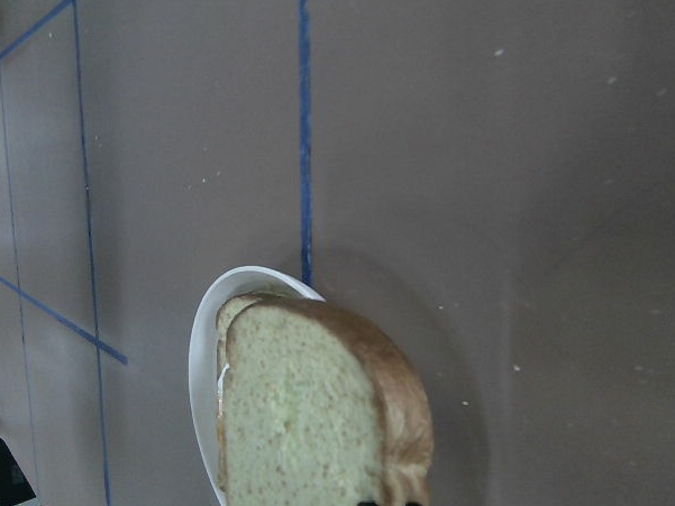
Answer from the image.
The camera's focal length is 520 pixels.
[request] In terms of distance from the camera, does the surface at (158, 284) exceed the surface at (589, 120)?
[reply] Yes
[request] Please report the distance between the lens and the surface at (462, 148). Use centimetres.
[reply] 23.4 cm
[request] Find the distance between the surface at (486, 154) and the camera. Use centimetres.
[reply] 22.5 cm
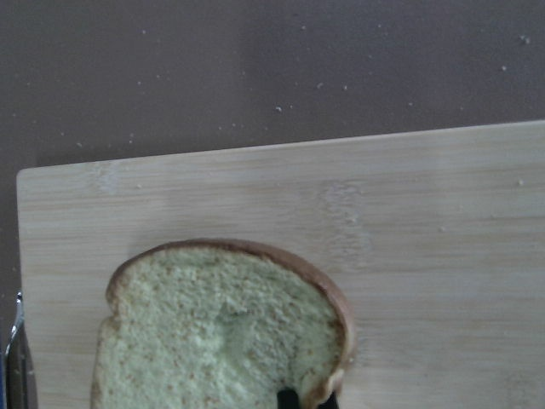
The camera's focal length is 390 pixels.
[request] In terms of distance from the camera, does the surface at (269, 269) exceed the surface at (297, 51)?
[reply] No
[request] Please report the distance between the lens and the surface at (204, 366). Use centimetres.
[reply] 15.9 cm
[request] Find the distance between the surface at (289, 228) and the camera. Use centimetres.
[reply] 17.1 cm
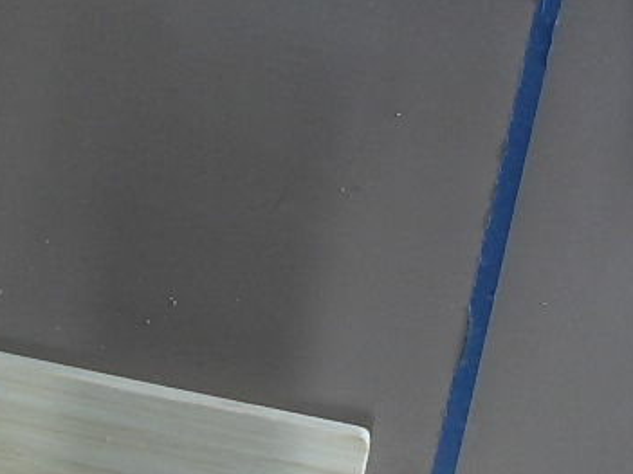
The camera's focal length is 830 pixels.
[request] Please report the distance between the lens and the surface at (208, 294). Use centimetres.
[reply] 36.8 cm
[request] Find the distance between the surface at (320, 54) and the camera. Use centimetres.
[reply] 35.9 cm
